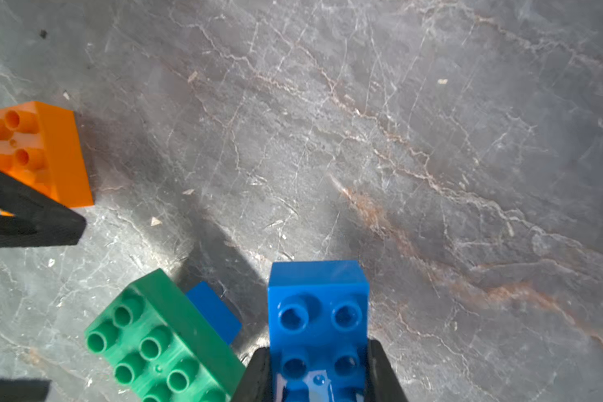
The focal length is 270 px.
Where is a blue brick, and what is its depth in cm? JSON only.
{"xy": [318, 293], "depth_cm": 8.6}
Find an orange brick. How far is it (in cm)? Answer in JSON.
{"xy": [28, 133], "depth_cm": 12.8}
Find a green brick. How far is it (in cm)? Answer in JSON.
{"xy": [158, 342], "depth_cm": 10.7}
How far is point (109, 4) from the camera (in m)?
0.137
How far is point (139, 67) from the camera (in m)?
0.139
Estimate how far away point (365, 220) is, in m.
0.136
